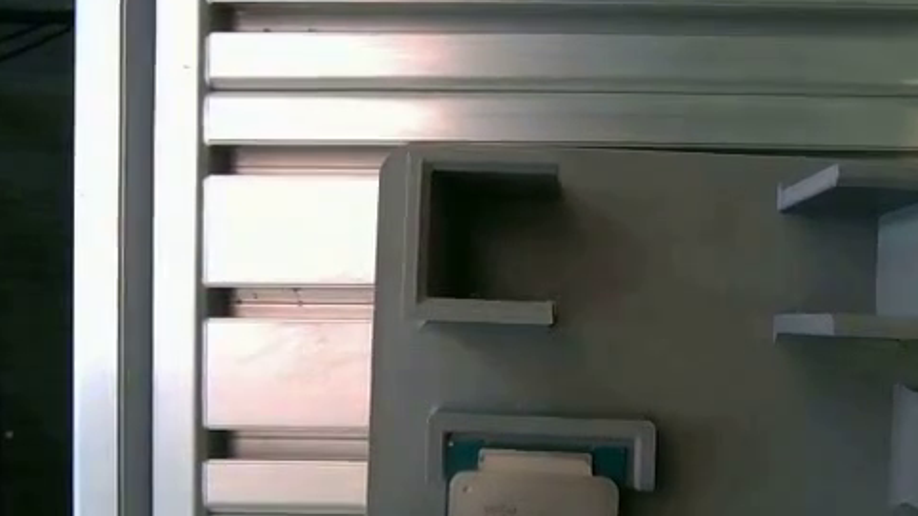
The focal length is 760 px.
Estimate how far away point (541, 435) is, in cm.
19.2
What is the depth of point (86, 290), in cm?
20.9
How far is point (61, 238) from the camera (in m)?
1.07
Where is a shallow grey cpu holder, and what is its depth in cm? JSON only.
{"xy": [905, 284], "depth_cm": 18.8}
